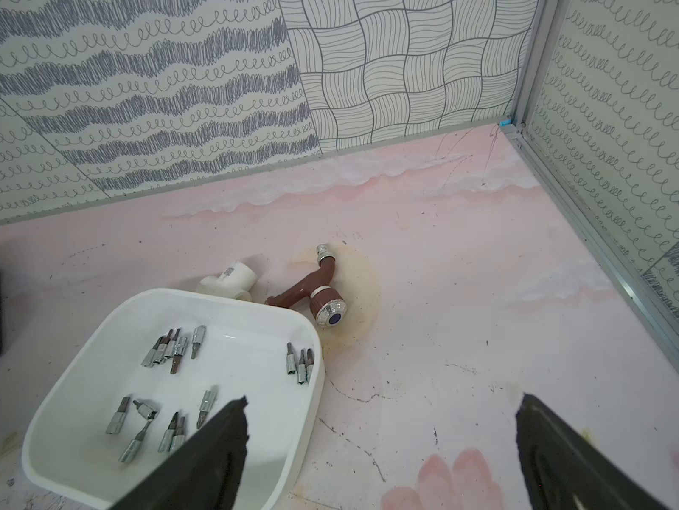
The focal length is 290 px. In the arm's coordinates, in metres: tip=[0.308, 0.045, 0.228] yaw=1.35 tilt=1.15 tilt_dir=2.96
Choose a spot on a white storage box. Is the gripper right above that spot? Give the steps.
White storage box: at (72, 464)
Going straight down, the gripper lands at: (403, 466)
Offset right in the picture ≈ -0.295 m
Offset up in the picture ≈ -0.002 m
Picture right, in the arm's axes = (cos(yaw), sin(yaw)) = (cos(1.35), sin(1.35)) = (0.219, 0.976)
Picture up, in the arm's axes = (-sin(yaw), cos(yaw)) = (-0.976, 0.219)
Move = offset right × picture right + offset up × picture up = -0.295 × (0.219, 0.976) + (-0.002) × (-0.976, 0.219) = (-0.063, -0.288) m
Goal = tip + move = (0.308, 0.045) + (-0.063, -0.288) = (0.245, -0.243) m
Distance to move = √((-0.063)² + (-0.288)²) = 0.295 m
Lined up (within 0.02 m)? 0.295 ≥ 0.02, so no
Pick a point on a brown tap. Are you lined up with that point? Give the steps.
Brown tap: at (327, 305)
Going straight down, the gripper lands at: (403, 466)
Offset right in the picture ≈ -0.076 m
Offset up in the picture ≈ 0.133 m
Picture right, in the arm's axes = (cos(yaw), sin(yaw)) = (cos(1.35), sin(1.35)) = (0.219, 0.976)
Picture up, in the arm's axes = (-sin(yaw), cos(yaw)) = (-0.976, 0.219)
Move = offset right × picture right + offset up × picture up = -0.076 × (0.219, 0.976) + 0.133 × (-0.976, 0.219) = (-0.146, -0.045) m
Goal = tip + move = (0.308, 0.045) + (-0.146, -0.045) = (0.162, 0.000) m
Distance to move = √((-0.146)² + (-0.045)²) = 0.153 m
Lined up (within 0.02 m)? 0.153 ≥ 0.02, so no
